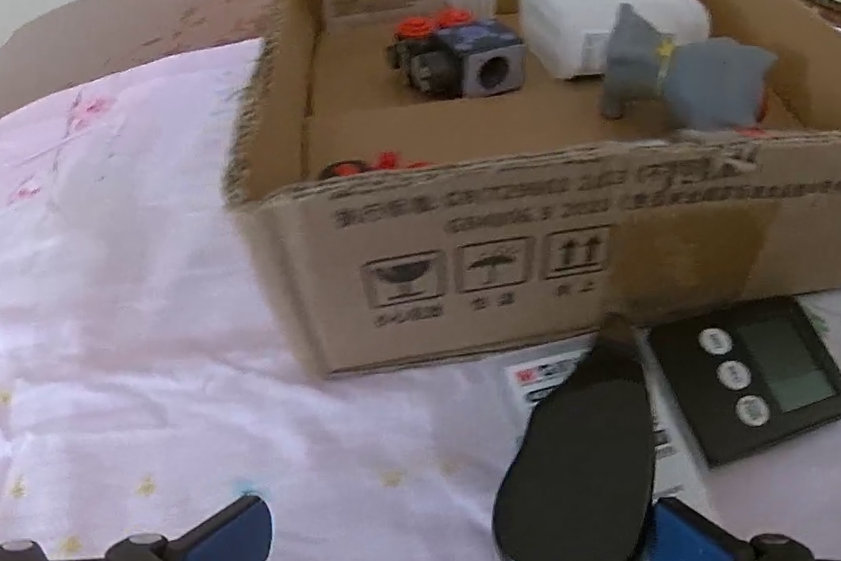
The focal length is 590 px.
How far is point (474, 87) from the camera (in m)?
0.248
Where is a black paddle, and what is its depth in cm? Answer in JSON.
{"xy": [576, 488], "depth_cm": 14.6}
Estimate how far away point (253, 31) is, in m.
0.349
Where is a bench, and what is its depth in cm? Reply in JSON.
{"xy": [70, 346], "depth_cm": 19.5}
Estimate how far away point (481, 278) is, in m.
0.161
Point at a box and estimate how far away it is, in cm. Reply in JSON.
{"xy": [625, 241], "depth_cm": 15.9}
